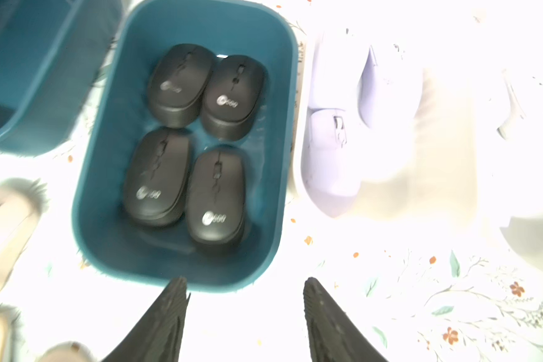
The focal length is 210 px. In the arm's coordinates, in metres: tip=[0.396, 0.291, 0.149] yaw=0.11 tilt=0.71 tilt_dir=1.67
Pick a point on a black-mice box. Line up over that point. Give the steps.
Black-mice box: at (92, 182)
Spot straight below the gripper: (244, 258)
Error right in the image ≈ -0.129 m
Error up in the image ≈ 0.060 m
Image right, in the arm's axes = (cos(yaw), sin(yaw)) = (cos(0.11), sin(0.11)) = (0.994, 0.110)
Image up, in the arm's axes = (-sin(yaw), cos(yaw)) = (-0.110, 0.994)
Move = error right * image right + error up * image up = -0.129 * (0.994, 0.110) + 0.060 * (-0.110, 0.994) = (-0.135, 0.045) m
Goal = tip + move = (0.396, 0.291) + (-0.135, 0.045) = (0.261, 0.336) m
Distance to move = sqrt((-0.135)^2 + 0.045^2) = 0.142 m
Lined up before the move (within 0.02 m)? 0.142 >= 0.02, so no
